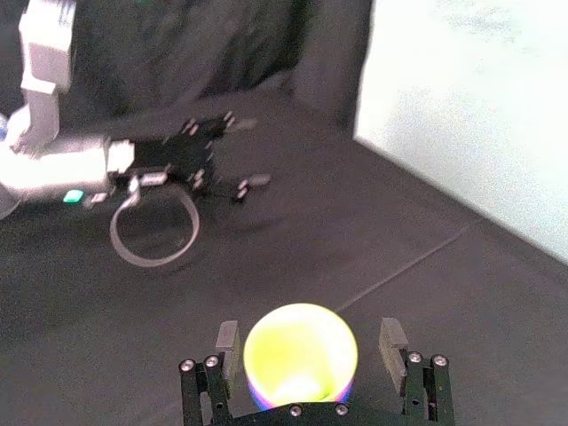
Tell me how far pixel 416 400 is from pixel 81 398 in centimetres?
27.8

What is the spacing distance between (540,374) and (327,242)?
236 millimetres

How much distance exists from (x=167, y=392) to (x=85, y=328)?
4.44 inches

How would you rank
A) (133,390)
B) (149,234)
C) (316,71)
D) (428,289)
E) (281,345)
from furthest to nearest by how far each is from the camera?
(316,71)
(149,234)
(428,289)
(133,390)
(281,345)

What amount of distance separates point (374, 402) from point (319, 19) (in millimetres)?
773

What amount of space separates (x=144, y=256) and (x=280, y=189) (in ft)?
0.681

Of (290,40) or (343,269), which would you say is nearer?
(343,269)

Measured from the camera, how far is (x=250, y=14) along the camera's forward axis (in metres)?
0.716

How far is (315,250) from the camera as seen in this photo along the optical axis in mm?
416

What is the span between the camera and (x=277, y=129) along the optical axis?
660mm

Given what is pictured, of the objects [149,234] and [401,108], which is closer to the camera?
[149,234]

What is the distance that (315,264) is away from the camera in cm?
40.0

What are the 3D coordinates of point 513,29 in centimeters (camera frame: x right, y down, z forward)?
(38.8, -32.5, 59.5)

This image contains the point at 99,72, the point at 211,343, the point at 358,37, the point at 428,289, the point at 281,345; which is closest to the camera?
the point at 281,345

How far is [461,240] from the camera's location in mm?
426

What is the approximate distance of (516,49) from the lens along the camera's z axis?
600mm

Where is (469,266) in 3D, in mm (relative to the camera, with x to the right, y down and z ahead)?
(205, 55, 393)

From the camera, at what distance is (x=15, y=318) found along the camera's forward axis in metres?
0.345

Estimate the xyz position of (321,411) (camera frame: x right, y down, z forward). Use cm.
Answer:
(1.2, 6.8, 12.3)

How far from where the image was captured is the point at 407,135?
883 millimetres

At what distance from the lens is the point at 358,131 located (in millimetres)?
1044

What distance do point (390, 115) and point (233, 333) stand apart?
865 mm

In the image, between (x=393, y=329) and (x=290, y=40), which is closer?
(x=393, y=329)
